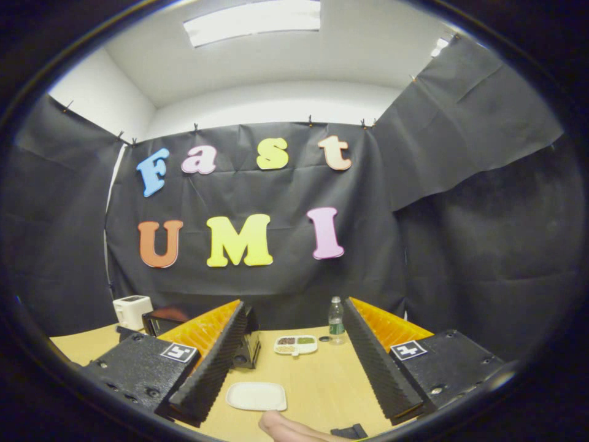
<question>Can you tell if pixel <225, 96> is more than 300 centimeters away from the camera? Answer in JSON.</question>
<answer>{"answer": false}</answer>
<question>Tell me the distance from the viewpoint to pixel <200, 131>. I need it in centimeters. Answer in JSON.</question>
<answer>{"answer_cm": 127.4}</answer>
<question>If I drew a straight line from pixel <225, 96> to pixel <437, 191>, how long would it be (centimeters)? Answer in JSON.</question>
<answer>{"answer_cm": 233.3}</answer>
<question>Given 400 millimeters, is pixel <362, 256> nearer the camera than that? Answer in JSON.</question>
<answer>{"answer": false}</answer>
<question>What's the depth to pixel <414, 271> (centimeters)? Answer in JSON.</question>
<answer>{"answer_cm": 83.7}</answer>
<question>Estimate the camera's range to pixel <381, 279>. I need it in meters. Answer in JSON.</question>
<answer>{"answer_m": 0.916}</answer>
